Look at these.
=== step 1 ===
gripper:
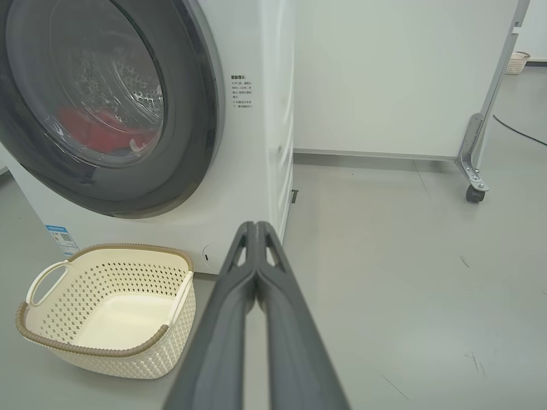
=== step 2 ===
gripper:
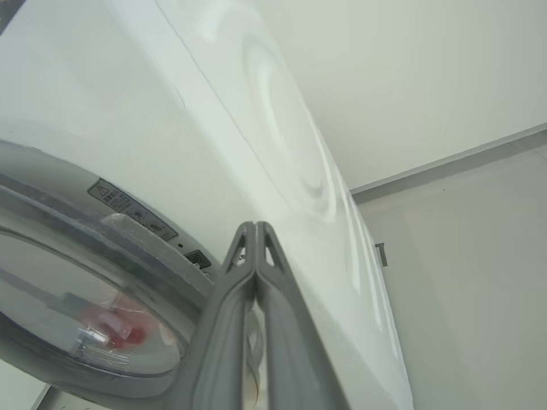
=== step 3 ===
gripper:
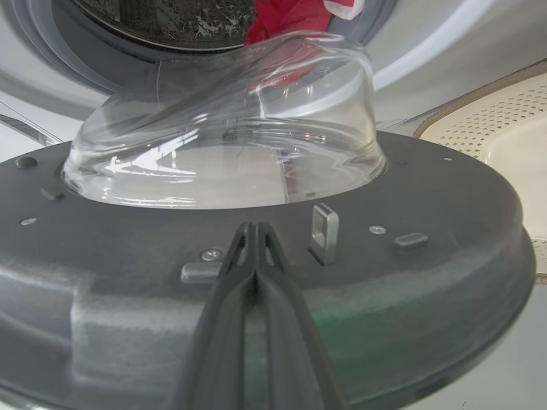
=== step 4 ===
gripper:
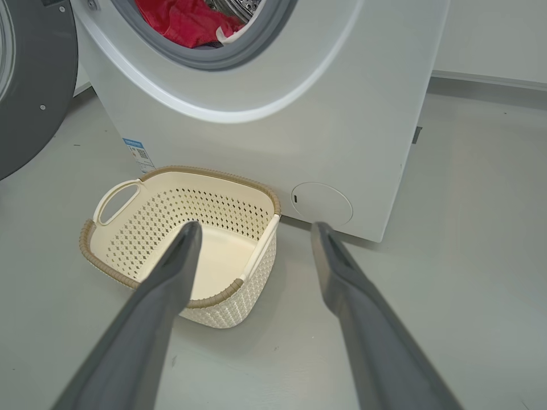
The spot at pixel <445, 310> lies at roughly 0.419 metres from the camera.
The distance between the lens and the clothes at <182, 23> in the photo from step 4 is 0.438 metres.
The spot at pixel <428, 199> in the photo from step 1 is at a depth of 0.927 metres.
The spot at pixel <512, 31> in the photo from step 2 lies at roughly 0.607 metres from the camera.
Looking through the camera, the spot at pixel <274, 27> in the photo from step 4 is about 0.347 metres away.
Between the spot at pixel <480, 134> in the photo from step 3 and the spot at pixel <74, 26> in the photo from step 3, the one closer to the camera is the spot at pixel <74, 26> in the photo from step 3.
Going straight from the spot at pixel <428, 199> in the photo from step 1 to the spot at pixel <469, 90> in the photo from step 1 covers 0.330 metres.
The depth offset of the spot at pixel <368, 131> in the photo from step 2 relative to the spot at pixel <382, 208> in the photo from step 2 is -0.126 metres.
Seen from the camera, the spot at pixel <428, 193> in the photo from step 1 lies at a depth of 0.956 metres.
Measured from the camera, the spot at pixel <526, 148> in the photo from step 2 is 0.786 metres away.
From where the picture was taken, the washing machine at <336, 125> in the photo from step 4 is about 0.385 metres away.
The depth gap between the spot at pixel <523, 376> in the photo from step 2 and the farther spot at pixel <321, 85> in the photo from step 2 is 0.282 metres.
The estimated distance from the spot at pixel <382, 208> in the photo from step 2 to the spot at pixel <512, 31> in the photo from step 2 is 0.475 metres.
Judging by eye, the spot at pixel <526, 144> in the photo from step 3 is 0.387 metres from the camera.
